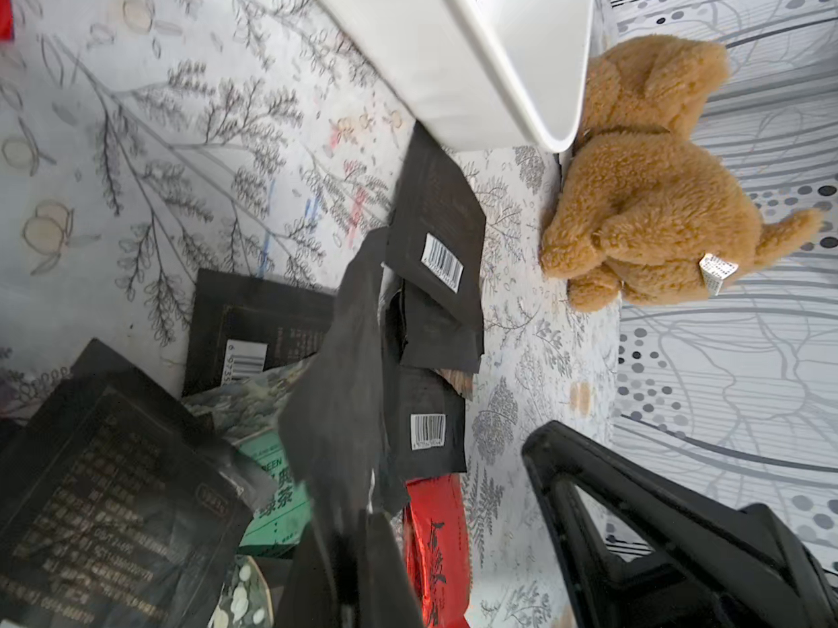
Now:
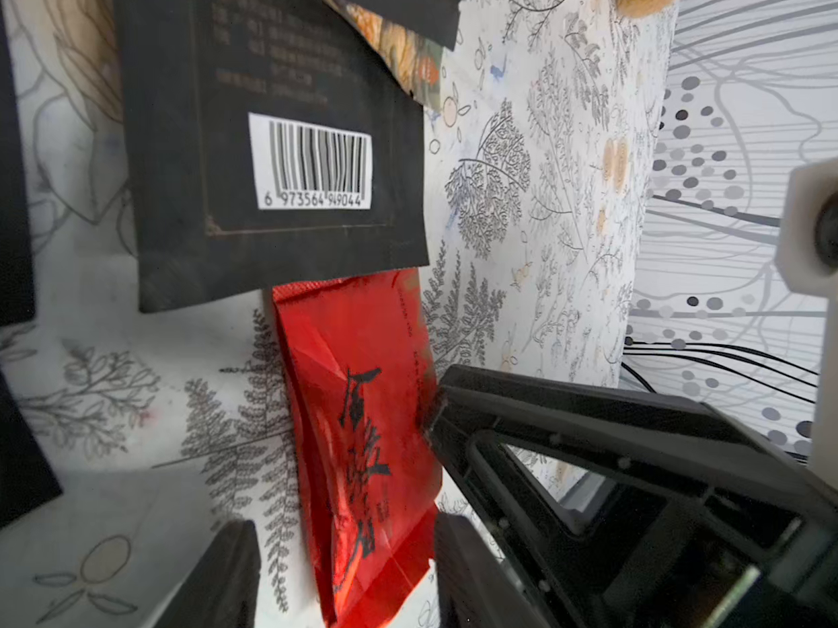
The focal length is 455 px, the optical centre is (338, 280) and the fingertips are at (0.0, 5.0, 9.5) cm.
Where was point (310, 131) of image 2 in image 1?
[426, 417]
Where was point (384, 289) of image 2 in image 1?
[444, 482]
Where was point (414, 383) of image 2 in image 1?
[457, 533]
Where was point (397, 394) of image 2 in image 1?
[450, 537]
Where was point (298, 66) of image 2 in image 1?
[423, 393]
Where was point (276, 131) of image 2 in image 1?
[417, 419]
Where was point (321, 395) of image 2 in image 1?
[421, 532]
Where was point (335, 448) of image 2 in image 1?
[425, 560]
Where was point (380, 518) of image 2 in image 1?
[440, 607]
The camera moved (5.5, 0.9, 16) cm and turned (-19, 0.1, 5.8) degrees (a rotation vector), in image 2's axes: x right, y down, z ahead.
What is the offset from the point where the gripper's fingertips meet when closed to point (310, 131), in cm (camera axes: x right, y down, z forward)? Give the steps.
Same point in image 1: (426, 417)
Lens distortion: small, but non-square pixels can throw off triangulation
Depth by eye ≈ 9.1 cm
Right of the camera ≈ -0.6 cm
Down from the camera ≈ -2.8 cm
Offset = (right, down, depth) − fingertips = (-0.6, -2.8, 9.1) − (0.0, 5.0, 9.5) = (-0.6, -7.8, -0.4) cm
Is that point where the fingertips would close? no
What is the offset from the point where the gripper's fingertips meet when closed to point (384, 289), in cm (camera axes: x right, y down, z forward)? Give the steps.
Same point in image 1: (444, 482)
Lens distortion: small
With the camera's turn undone = (444, 482) rotated by (19, -0.1, -5.8) degrees = (446, 309)
Shift in x = 446 − 384 = 62 px
Pixels from centre = 446 − 338 = 108 px
Depth = (focal length × move right − pixels from centre × move ahead) / shift = (455 × 5.5 − 108 × 16) / 62 = (2502.5 − 1728) / 62 = 774.5 / 62 = 12.5 cm
Right of the camera = (x − centre x) × depth / focal length = (384 − 338) × 12.5 / 455 = 1.3 cm
Down from the camera = (y − centre y) × depth / focal length = (289 − 280) × 12.5 / 455 = 0.2 cm
Offset = (right, down, depth) − fingertips = (1.3, 0.2, 12.5) − (0.0, 5.0, 9.5) = (1.3, -4.8, 3.0) cm
Is that point where the fingertips would close? no
